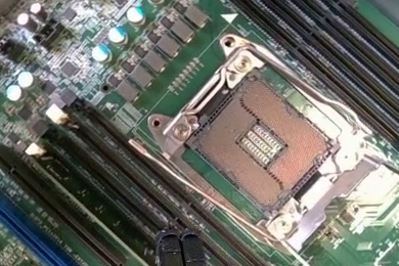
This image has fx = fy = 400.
<question>width check, the empty processor socket at pixel column 263, row 143 vs 92 millimetres: is it wider</question>
<answer>no</answer>
<question>Along the viewing direction, how far away is the empty processor socket at pixel column 263, row 143? Give it in mm. Just the number.</question>
<answer>205</answer>
